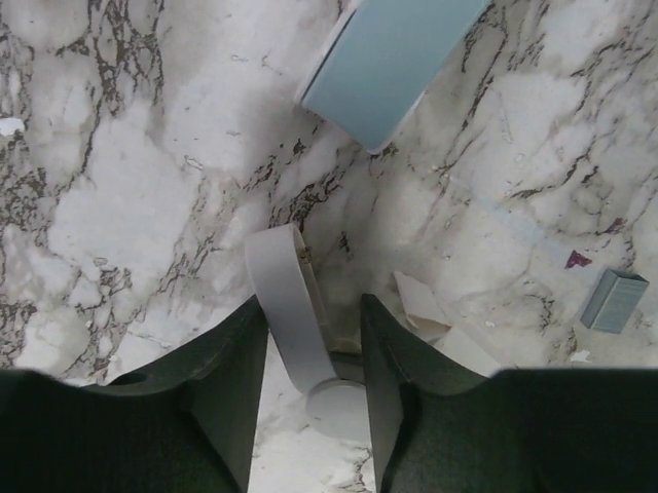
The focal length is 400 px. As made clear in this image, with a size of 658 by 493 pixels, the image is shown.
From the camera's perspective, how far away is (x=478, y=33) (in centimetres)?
11.6

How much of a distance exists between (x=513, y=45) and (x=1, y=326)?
0.678ft

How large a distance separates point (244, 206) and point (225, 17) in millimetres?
56

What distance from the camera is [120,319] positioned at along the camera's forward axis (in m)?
0.15

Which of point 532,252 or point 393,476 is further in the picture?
point 532,252

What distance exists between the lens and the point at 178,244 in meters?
0.14

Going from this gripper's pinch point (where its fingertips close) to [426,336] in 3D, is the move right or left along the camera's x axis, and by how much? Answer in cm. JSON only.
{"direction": "right", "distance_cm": 3.5}

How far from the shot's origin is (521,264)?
14.7cm

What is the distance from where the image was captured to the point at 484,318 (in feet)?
0.51

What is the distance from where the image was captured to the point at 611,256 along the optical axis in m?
0.15

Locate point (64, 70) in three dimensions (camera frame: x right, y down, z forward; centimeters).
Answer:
(-8.0, -5.4, 11.9)

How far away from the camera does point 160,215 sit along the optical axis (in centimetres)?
13.8

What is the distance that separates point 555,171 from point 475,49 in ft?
0.16

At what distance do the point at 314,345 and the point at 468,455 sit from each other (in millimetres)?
86

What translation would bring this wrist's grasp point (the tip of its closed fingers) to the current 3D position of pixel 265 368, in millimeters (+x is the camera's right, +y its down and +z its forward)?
(-21, 29, 16)

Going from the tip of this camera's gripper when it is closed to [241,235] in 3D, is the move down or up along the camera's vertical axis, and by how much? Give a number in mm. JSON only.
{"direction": "up", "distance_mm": 24}

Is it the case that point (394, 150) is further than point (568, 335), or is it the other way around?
point (568, 335)

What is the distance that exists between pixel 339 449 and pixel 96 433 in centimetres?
15.6

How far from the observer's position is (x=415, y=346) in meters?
0.09

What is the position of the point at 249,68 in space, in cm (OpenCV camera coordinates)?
(-2.5, -5.4, 11.9)

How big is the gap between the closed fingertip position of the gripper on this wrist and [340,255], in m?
0.02

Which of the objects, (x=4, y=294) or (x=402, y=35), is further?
(x=4, y=294)

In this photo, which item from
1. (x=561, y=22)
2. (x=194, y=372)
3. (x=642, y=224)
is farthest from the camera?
(x=642, y=224)

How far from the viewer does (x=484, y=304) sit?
0.15 m

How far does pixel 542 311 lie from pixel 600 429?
0.455ft

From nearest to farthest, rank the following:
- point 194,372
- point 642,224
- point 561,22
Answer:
point 194,372
point 561,22
point 642,224

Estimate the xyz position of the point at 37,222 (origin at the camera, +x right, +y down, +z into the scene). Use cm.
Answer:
(-10.2, -1.0, 13.8)
